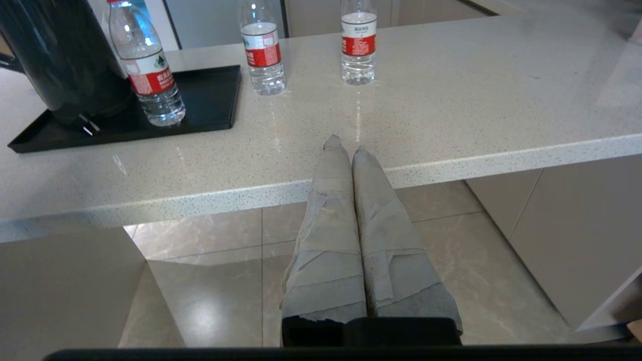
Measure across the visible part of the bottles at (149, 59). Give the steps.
True size ~ 6.1 cm
Endpoints: (126, 70), (164, 53)
Size in pixels = sqrt((164 - 126)**2 + (70 - 53)**2) = 42 px
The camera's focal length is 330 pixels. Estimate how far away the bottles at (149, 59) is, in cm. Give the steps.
Depth = focal length * true size / size in pixels = 330 * 6.1 / 42 = 47.9 cm
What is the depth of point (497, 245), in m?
1.327
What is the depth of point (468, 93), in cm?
58.1
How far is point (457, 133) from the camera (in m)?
0.492
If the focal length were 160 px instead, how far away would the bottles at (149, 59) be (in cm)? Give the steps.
Depth = focal length * true size / size in pixels = 160 * 6.1 / 42 = 23.2 cm
